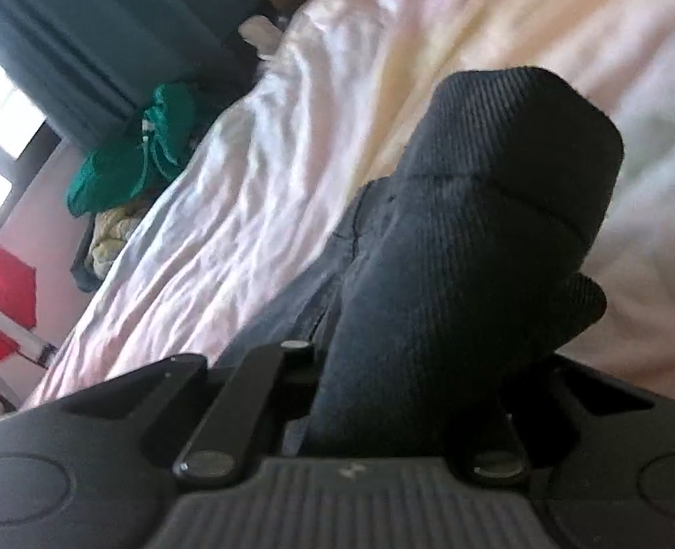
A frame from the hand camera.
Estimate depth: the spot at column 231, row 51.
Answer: About 50 in.
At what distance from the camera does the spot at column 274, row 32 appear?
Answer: About 51 in.
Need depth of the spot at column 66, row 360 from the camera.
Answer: About 24 in.
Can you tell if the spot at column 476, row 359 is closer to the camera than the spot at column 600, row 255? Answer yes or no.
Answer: Yes.
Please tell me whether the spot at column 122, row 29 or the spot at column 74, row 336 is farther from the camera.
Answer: The spot at column 122, row 29.
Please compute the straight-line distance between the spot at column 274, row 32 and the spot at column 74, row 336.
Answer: About 41 in.
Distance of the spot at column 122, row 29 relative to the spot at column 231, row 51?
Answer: About 20 in.
